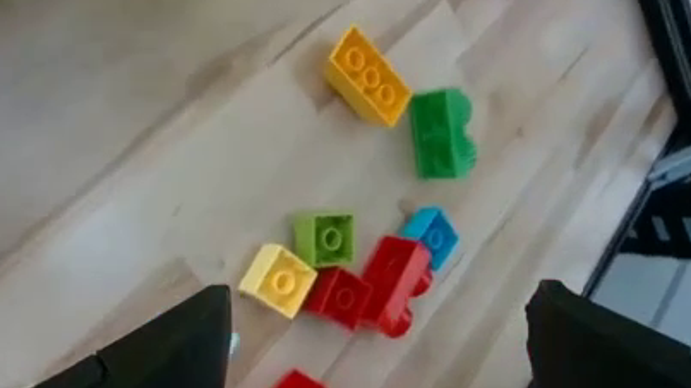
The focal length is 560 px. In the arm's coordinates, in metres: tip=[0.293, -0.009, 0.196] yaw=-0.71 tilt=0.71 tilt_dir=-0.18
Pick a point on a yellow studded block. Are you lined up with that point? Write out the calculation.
Yellow studded block: pixel (362, 76)
Spot straight below the gripper: (101, 241)
Error right in the picture ≈ 0.151 m
Error up in the picture ≈ 0.098 m
Picture right, in the arm's axes = (cos(yaw), sin(yaw)) = (cos(-0.71), sin(-0.71)) = (0.758, -0.652)
Picture up, in the arm's axes = (-sin(yaw), cos(yaw)) = (0.652, 0.758)
Move = error right × picture right + error up × picture up = 0.151 × (0.758, -0.652) + 0.098 × (0.652, 0.758) = (0.178, -0.024) m
New position = tip + move = (0.293, -0.009) + (0.178, -0.024) = (0.471, -0.033) m
Distance to move = √(0.178² + (-0.024)²) = 0.180 m
Lined up (within 0.02 m)? 0.180 ≥ 0.02, so no
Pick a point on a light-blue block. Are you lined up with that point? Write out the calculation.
Light-blue block: pixel (427, 229)
Spot straight below the gripper: (101, 241)
Error right in the picture ≈ 0.217 m
Error up in the picture ≈ 0.001 m
Picture right, in the arm's axes = (cos(yaw), sin(yaw)) = (cos(-0.71), sin(-0.71)) = (0.758, -0.652)
Picture up, in the arm's axes = (-sin(yaw), cos(yaw)) = (0.652, 0.758)
Move = error right × picture right + error up × picture up = 0.217 × (0.758, -0.652) + 0.001 × (0.652, 0.758) = (0.165, -0.141) m
New position = tip + move = (0.293, -0.009) + (0.165, -0.141) = (0.458, -0.150) m
Distance to move = √(0.165² + (-0.141)²) = 0.217 m
Lined up (within 0.02 m)? 0.217 ≥ 0.02, so no
